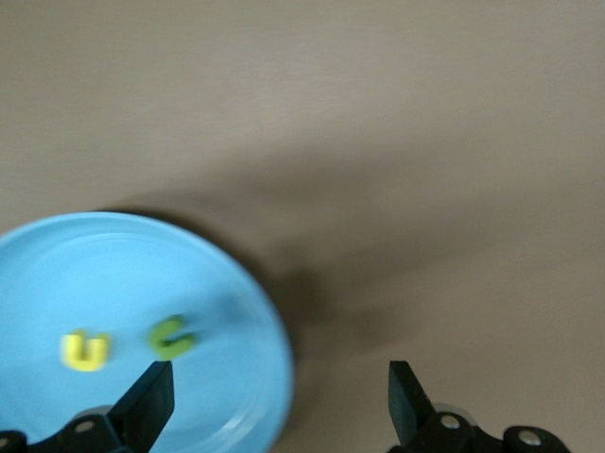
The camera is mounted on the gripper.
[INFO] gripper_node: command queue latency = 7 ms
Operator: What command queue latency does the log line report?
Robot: 7 ms
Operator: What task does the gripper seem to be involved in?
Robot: moving toy letters on or off a plate
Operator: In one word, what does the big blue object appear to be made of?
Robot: plastic
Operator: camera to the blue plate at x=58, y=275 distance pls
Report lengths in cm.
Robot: approximately 21.0 centimetres
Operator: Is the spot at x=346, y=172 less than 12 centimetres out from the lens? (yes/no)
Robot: no
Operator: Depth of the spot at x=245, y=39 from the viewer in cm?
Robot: approximately 19.3 centimetres
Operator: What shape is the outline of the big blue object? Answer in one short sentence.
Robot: It is round.
